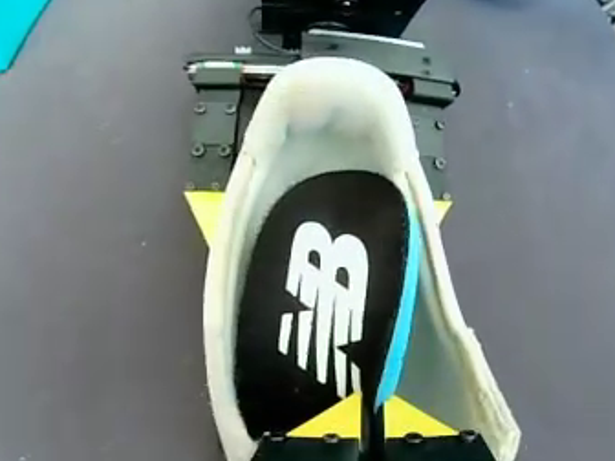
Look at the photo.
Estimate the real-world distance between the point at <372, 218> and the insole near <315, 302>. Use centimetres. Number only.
3.2
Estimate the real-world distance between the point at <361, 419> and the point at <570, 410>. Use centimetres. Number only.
18.0
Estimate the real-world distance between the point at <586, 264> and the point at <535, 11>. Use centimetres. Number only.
27.5
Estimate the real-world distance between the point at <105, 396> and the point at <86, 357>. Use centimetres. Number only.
2.3
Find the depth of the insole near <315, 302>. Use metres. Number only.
0.121
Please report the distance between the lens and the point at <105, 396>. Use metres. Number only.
0.175
